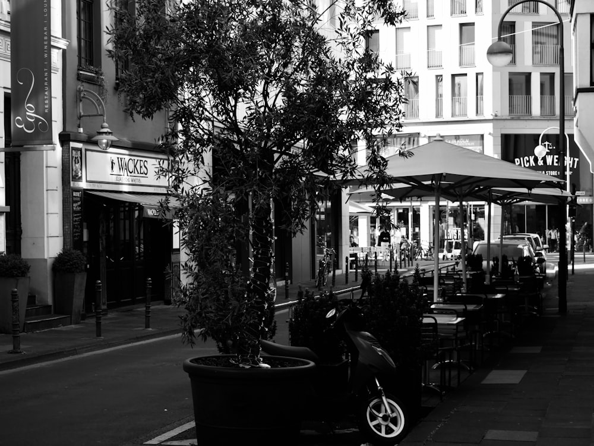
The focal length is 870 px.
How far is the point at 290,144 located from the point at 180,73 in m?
1.11

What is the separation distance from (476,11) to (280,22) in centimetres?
5219

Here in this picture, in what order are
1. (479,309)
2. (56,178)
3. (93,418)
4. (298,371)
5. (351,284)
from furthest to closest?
(351,284) > (56,178) > (479,309) > (93,418) > (298,371)

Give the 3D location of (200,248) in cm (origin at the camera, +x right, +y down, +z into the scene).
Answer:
(-75, 20, 675)

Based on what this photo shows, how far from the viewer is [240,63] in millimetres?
7199

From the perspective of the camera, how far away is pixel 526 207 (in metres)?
57.9

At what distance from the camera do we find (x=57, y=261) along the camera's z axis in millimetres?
17828

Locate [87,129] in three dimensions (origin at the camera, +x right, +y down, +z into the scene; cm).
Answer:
(-466, -207, 1927)

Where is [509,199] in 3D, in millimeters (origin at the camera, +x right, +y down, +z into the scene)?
(5298, -585, 21594)

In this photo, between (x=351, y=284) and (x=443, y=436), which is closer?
(x=443, y=436)

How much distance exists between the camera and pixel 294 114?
23.3 ft

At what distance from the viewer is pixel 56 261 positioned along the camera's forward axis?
1784 centimetres

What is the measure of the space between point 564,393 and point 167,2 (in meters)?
5.58

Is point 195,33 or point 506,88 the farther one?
point 506,88

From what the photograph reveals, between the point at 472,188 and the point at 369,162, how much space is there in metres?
8.65

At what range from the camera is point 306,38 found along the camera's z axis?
7.49 m

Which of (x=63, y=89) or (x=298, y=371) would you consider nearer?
(x=298, y=371)

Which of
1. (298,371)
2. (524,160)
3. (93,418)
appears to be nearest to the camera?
(298,371)

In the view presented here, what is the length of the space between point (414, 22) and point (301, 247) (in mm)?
29988

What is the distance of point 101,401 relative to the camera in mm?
9766

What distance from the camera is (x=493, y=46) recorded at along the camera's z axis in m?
18.3

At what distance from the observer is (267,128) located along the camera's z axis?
7.18m

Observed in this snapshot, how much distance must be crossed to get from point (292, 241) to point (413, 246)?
17529mm
